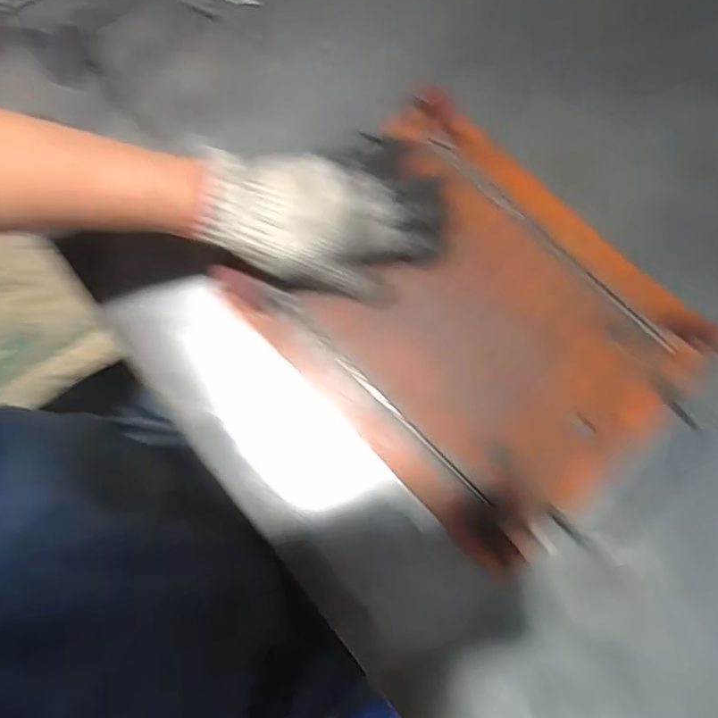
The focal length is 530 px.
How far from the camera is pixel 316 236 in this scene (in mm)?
377

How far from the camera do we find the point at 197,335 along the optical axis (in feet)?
1.382

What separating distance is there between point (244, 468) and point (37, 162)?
23.5 cm

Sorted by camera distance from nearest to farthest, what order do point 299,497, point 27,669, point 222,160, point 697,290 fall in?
point 27,669
point 222,160
point 299,497
point 697,290

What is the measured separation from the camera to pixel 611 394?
0.404 metres

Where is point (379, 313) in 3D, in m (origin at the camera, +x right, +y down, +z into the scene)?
(0.015, -0.035, 0.415)

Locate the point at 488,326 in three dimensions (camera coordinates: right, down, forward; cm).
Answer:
(9.9, -2.4, 41.2)

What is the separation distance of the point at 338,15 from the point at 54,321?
1000mm

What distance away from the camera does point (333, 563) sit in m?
0.390

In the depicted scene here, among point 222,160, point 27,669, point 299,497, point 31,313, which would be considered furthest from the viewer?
point 31,313

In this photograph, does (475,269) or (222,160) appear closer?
(222,160)

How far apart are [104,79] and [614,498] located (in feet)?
1.790

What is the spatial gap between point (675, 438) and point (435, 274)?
0.221 meters

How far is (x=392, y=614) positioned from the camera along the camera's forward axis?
1.224 ft

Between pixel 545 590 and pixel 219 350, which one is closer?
pixel 545 590

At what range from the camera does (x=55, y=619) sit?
205 millimetres

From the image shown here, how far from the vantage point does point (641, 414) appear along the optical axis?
40.4cm

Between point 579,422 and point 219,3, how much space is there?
484 millimetres

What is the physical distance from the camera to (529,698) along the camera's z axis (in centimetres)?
35.5

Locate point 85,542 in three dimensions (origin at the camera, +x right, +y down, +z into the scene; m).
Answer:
(-0.125, 0.084, 0.237)

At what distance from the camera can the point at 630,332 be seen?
41.4cm

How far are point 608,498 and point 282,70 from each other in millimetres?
455

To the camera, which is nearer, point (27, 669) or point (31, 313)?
point (27, 669)
